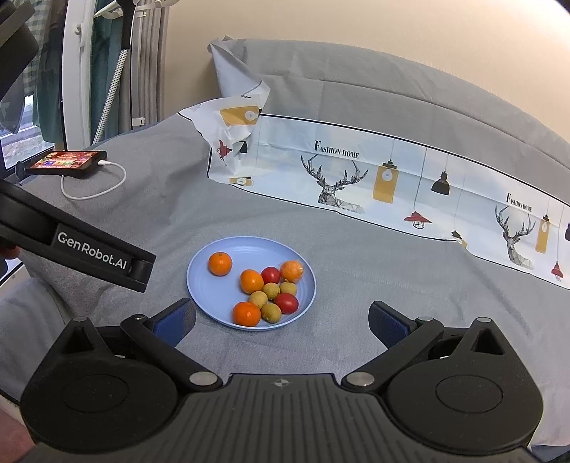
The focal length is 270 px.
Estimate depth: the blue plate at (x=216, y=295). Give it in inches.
14.9 in
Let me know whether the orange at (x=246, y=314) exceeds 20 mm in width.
yep
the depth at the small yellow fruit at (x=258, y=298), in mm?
364 mm
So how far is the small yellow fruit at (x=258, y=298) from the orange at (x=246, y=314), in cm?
3.8 cm
